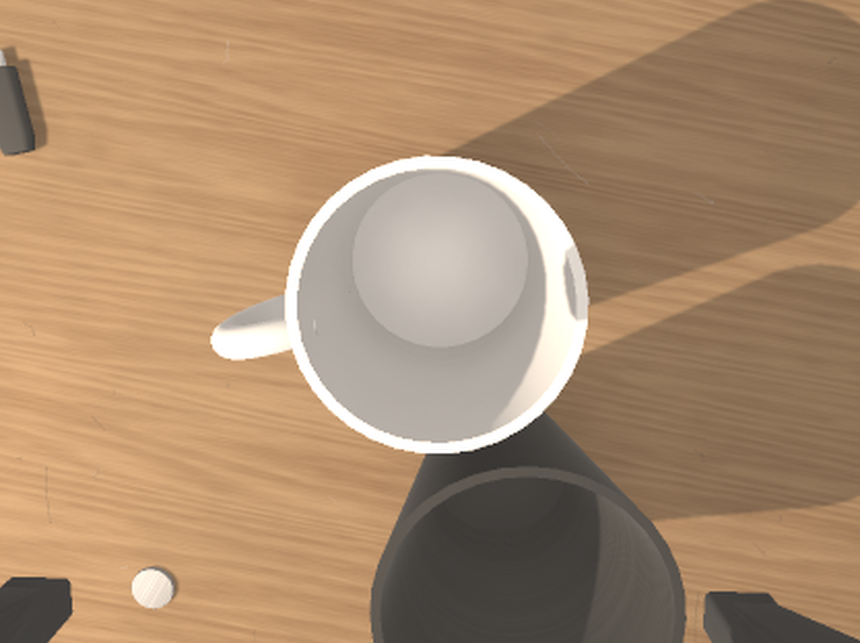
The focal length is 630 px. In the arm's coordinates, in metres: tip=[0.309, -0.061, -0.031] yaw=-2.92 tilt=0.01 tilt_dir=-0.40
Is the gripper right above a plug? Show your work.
Plug: pixel (7, 106)
Spot straight below the gripper: (406, 447)
Error right in the picture ≈ -0.168 m
Error up in the picture ≈ 0.101 m
Picture right, in the arm's axes = (cos(yaw), sin(yaw)) = (cos(-2.92), sin(-2.92)) = (-0.976, -0.220)
Picture up, in the arm's axes = (-sin(yaw), cos(yaw)) = (0.220, -0.976)
Move = error right × picture right + error up × picture up = -0.168 × (-0.976, -0.220) + 0.101 × (0.220, -0.976) = (0.186, -0.062) m
Target = tip + move = (0.309, -0.061) + (0.186, -0.062) = (0.495, -0.123) m
Length of the move = √(0.186² + (-0.062)²) = 0.196 m
Lined up (within 0.02 m)? 0.196 ≥ 0.02, so no
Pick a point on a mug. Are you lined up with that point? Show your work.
Mug: pixel (427, 306)
Spot straight below the gripper: (406, 447)
Error right in the picture ≈ 0.003 m
Error up in the picture ≈ 0.019 m
Picture right, in the arm's axes = (cos(yaw), sin(yaw)) = (cos(-2.92), sin(-2.92)) = (-0.976, -0.220)
Picture up, in the arm's axes = (-sin(yaw), cos(yaw)) = (0.220, -0.976)
Move = error right × picture right + error up × picture up = 0.003 × (-0.976, -0.220) + 0.019 × (0.220, -0.976) = (0.001, -0.019) m
Target = tip + move = (0.309, -0.061) + (0.001, -0.019) = (0.310, -0.080) m
Length of the move = √(0.001² + (-0.019)²) = 0.019 m
Lined up (within 0.02 m)? 0.019 < 0.02, so yes
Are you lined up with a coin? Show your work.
Coin: pixel (153, 588)
Spot straight below the gripper: (406, 447)
Error right in the picture ≈ -0.122 m
Error up in the picture ≈ -0.112 m
Picture right, in the arm's axes = (cos(yaw), sin(yaw)) = (cos(-2.92), sin(-2.92)) = (-0.976, -0.220)
Picture up, in the arm's axes = (-sin(yaw), cos(yaw)) = (0.220, -0.976)
Move = error right × picture right + error up × picture up = -0.122 × (-0.976, -0.220) + (-0.112) × (0.220, -0.976) = (0.094, 0.136) m
Target = tip + move = (0.309, -0.061) + (0.094, 0.136) = (0.403, 0.075) m
Length of the move = √(0.094² + 0.136²) = 0.165 m
Lined up (within 0.02 m)? 0.165 ≥ 0.02, so no
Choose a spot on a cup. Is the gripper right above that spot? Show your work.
Cup: pixel (526, 598)
Spot straight below the gripper: (406, 447)
Error right in the picture ≈ 0.041 m
Error up in the picture ≈ -0.085 m
Picture right, in the arm's axes = (cos(yaw), sin(yaw)) = (cos(-2.92), sin(-2.92)) = (-0.976, -0.220)
Picture up, in the arm's axes = (-sin(yaw), cos(yaw)) = (0.220, -0.976)
Move = error right × picture right + error up × picture up = 0.041 × (-0.976, -0.220) + (-0.085) × (0.220, -0.976) = (-0.059, 0.074) m
Target = tip + move = (0.309, -0.061) + (-0.059, 0.074) = (0.250, 0.013) m
Length of the move = √((-0.059)² + 0.074²) = 0.095 m
Lined up (within 0.02 m)? 0.095 ≥ 0.02, so no
